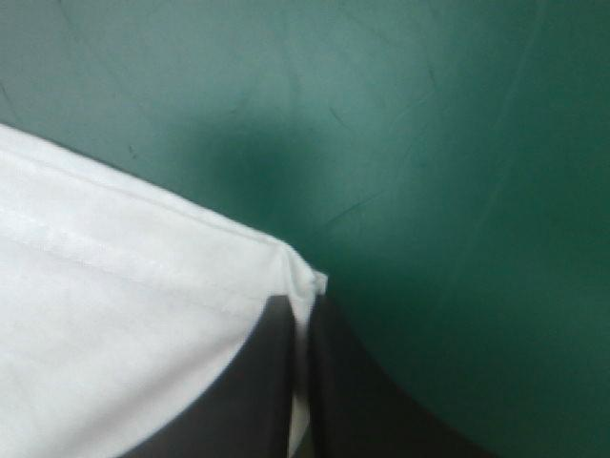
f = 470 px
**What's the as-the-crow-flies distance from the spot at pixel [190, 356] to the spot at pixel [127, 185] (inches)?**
about 1.8 in

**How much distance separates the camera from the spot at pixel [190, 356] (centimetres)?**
about 11.9 cm

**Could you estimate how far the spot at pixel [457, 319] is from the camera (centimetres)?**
about 12.4 cm

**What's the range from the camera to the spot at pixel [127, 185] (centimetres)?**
about 11.2 cm

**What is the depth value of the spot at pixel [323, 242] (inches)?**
about 4.6 in

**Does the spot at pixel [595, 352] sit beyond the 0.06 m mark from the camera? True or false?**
true

